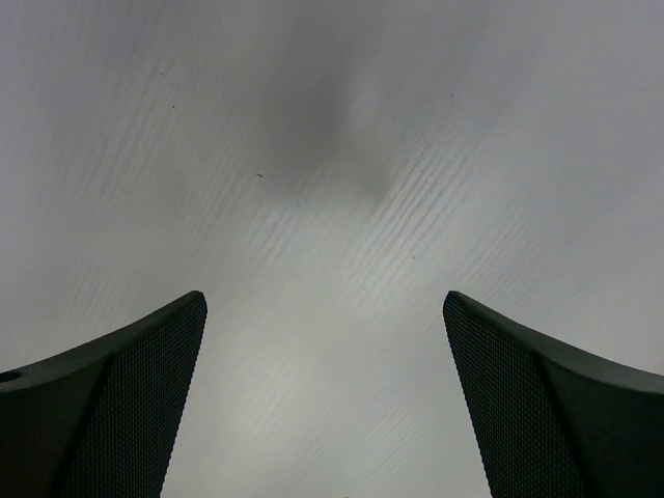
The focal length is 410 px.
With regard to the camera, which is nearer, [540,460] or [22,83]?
[540,460]

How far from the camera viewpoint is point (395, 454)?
0.905 ft

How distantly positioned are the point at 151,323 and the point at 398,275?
122 mm

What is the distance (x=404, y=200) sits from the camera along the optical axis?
0.181 m

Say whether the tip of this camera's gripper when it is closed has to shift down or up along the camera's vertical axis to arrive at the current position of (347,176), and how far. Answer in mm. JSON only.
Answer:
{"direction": "up", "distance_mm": 50}

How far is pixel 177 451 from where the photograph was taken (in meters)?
0.253

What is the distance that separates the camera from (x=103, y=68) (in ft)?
0.470

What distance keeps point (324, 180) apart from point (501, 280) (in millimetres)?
107

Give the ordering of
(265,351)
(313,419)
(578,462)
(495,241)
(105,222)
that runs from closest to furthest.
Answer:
(578,462)
(105,222)
(495,241)
(265,351)
(313,419)

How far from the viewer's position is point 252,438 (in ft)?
0.829

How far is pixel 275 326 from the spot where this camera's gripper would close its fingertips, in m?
0.069

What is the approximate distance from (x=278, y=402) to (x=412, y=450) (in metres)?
0.105

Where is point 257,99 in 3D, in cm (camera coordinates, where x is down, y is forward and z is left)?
(-5.7, 15.3, 2.8)

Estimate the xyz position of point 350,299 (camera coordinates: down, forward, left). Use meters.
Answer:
(0.024, 0.205, -0.009)

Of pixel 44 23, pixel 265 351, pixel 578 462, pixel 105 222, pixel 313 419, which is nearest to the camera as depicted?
pixel 578 462

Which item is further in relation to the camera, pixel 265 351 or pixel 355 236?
pixel 265 351

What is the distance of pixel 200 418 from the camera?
0.240 m

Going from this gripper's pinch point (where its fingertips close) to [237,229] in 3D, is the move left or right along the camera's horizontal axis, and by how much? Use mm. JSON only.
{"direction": "left", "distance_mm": 39}

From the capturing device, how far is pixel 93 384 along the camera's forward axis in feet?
0.262

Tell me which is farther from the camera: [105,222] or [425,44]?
[105,222]

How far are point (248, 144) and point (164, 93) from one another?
0.035 m

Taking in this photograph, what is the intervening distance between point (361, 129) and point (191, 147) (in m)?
0.068

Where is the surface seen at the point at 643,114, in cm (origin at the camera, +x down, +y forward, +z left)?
(-5.8, 17.0, -13.1)

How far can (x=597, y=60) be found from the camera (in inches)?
6.20

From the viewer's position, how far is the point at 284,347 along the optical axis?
21.7 cm

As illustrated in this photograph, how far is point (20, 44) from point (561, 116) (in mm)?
204

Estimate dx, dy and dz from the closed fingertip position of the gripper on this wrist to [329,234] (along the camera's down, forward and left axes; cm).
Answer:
(-2.6, 3.6, -0.2)
